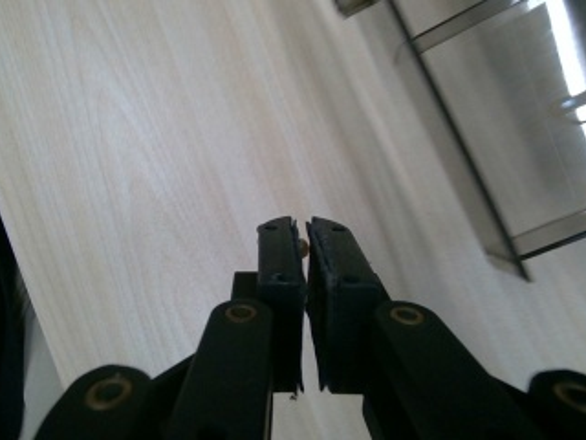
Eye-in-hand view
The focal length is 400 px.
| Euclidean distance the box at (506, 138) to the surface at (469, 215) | 3.4 centimetres |
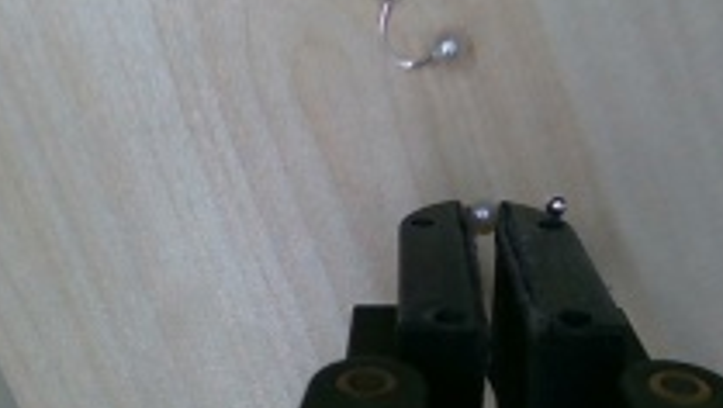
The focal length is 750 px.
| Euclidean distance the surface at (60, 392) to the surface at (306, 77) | 6.8 centimetres |
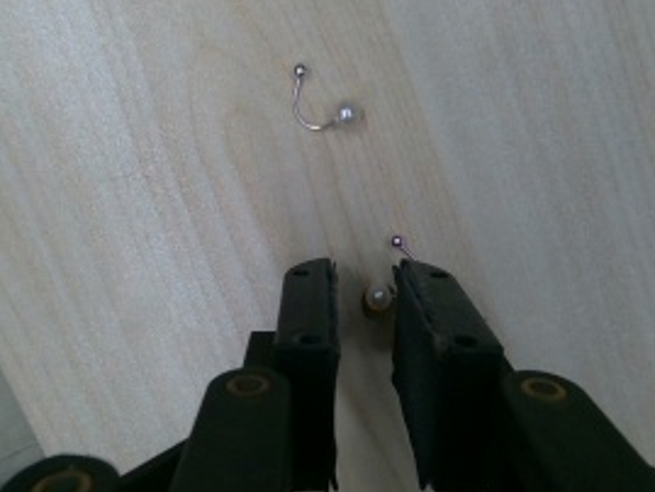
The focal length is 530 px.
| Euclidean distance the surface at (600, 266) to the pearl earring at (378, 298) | 4.7 centimetres |
